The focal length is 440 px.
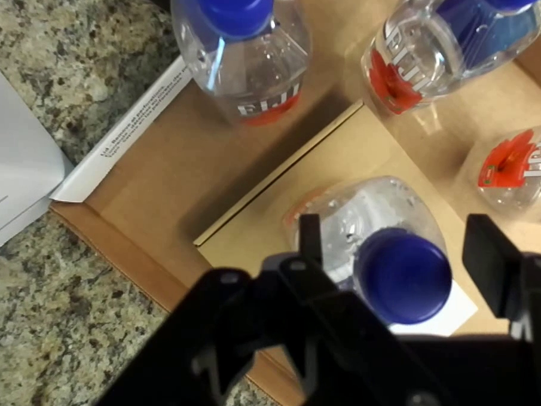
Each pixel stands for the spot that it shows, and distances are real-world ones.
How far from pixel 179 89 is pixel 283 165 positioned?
0.321ft

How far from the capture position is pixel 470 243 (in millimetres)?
158

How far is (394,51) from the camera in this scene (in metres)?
0.25

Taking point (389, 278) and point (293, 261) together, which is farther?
point (389, 278)

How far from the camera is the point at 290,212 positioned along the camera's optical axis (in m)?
0.30

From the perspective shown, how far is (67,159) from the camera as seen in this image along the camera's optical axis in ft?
1.14

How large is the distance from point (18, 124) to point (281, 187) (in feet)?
0.59

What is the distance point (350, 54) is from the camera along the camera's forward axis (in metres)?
0.34

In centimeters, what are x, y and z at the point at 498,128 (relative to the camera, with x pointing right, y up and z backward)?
(18.8, 6.1, -34.4)

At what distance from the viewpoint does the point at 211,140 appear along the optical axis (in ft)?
1.14

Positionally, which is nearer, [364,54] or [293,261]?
[293,261]

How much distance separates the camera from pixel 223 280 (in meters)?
0.12

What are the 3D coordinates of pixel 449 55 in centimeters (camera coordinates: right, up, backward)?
(9.1, 7.5, -21.4)

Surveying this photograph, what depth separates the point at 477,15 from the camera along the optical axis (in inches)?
7.62

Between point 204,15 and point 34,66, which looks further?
point 34,66

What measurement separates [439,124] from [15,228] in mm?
331

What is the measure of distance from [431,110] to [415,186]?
0.07 metres
